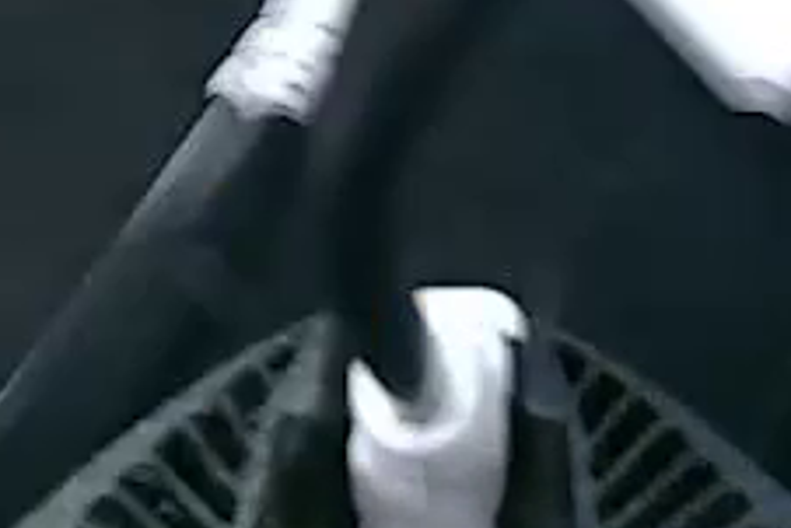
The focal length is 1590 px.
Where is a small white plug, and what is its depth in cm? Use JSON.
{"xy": [428, 470], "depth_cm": 12.0}
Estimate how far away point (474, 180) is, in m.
0.252
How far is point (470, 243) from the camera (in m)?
0.249
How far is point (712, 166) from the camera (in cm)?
24.8
